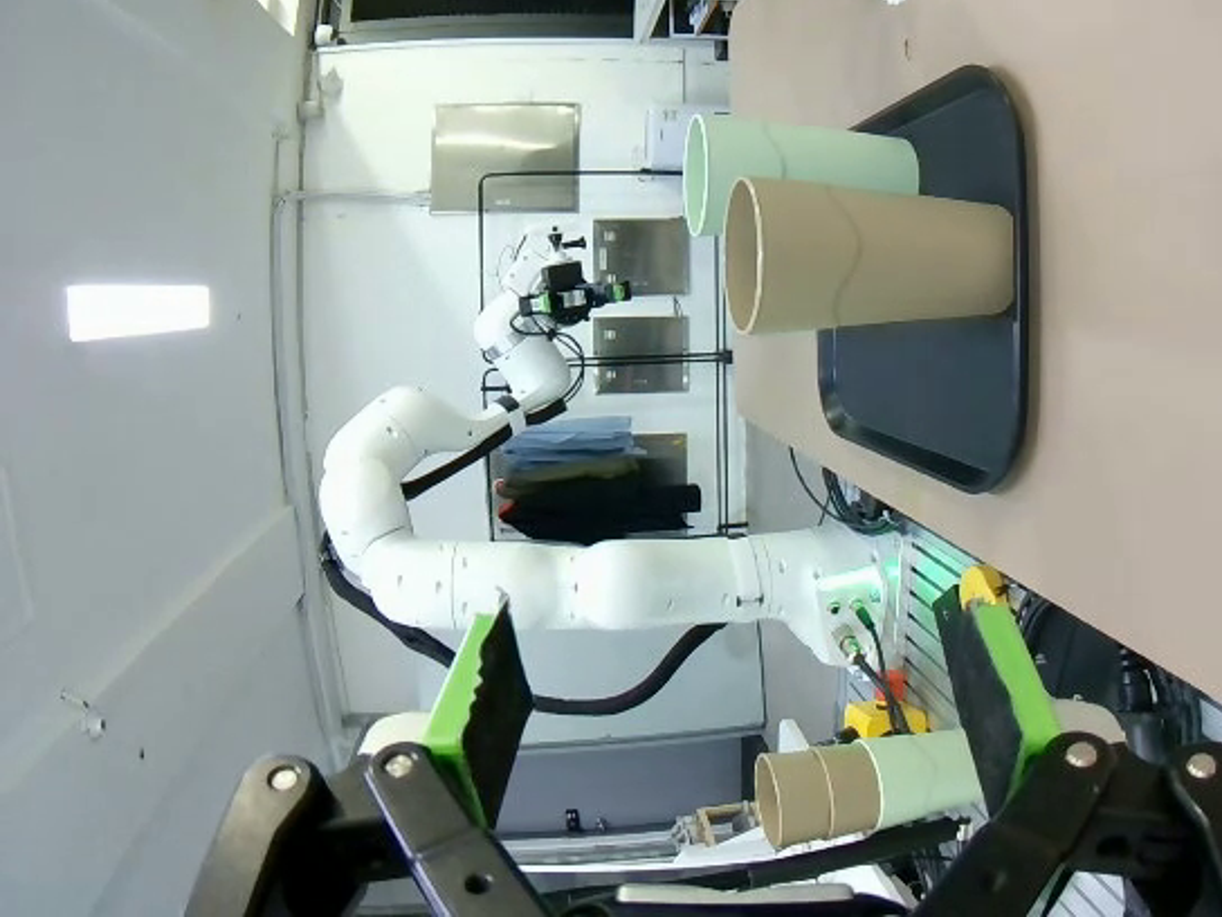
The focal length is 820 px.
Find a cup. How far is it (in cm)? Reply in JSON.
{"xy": [821, 255], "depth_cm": 40.2}
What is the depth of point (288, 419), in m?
3.935
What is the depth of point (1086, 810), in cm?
8.3
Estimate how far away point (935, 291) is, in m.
0.432
